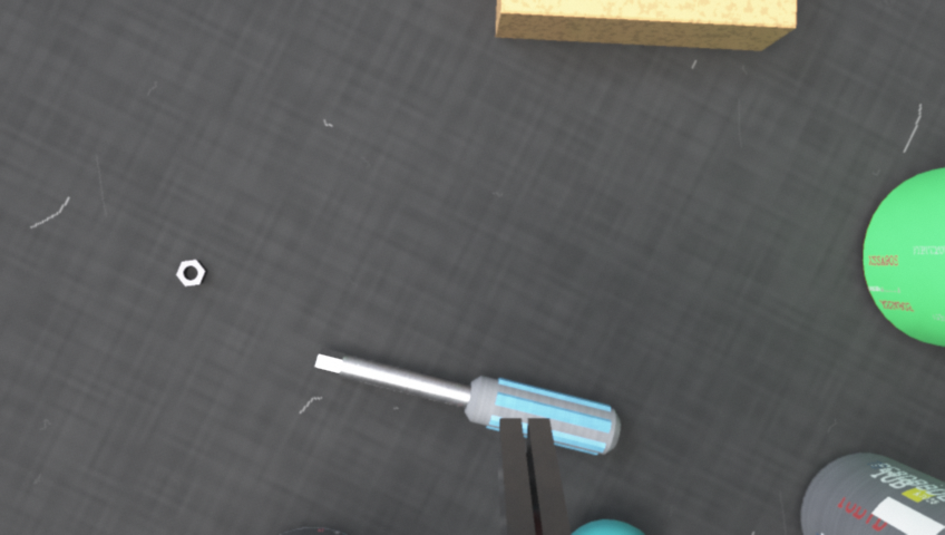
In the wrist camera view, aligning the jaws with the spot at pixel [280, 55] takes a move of 8.8 centimetres to the left and 5.3 centimetres up.
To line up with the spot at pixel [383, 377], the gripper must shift left.
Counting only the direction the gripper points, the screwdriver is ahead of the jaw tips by 14.0 centimetres.
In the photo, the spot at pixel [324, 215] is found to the left of the gripper.
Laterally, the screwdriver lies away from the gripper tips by 0.2 centimetres to the left.
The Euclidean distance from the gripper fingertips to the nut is 21.1 centimetres.
